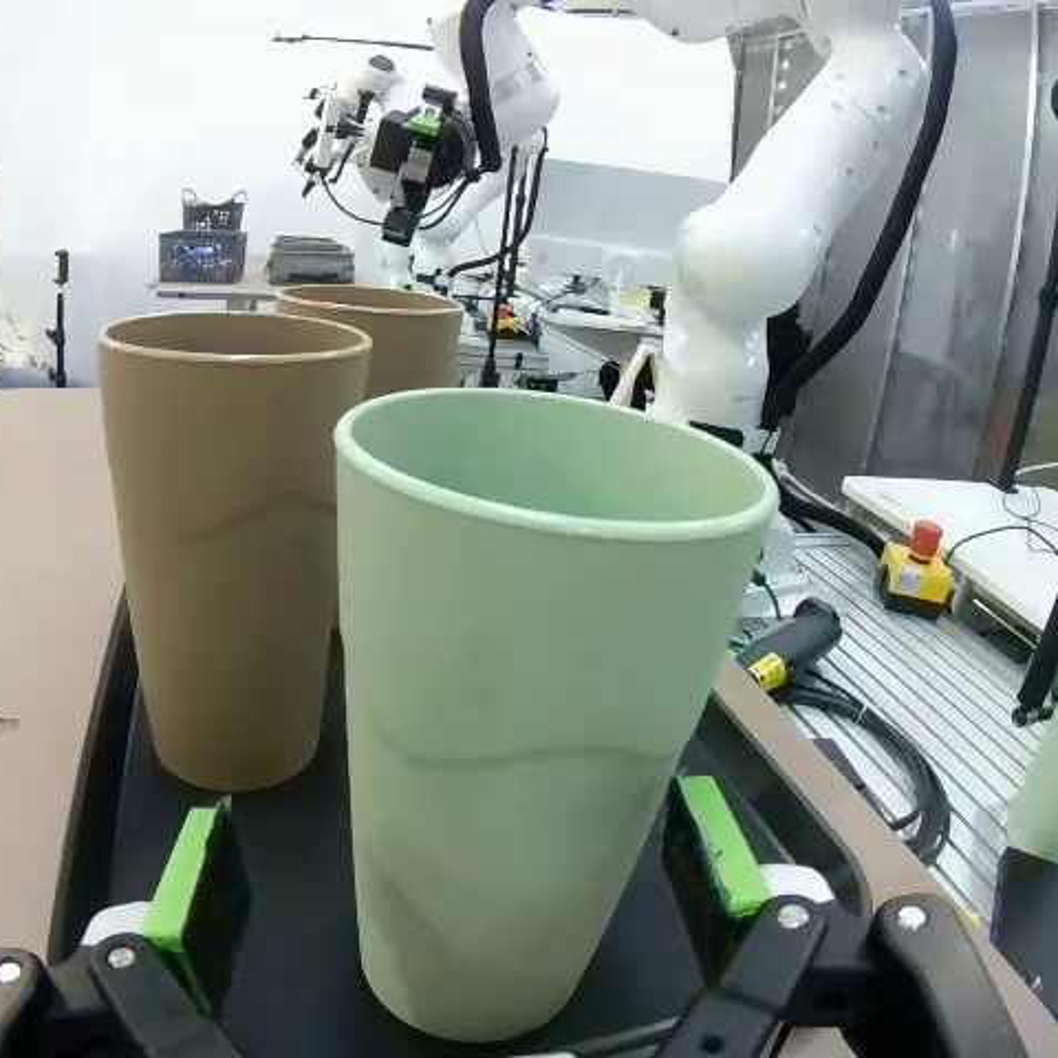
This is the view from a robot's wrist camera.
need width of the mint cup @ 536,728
2.8 inches.
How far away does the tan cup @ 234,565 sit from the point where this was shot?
9.1 inches.
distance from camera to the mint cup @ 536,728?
5.3 inches.
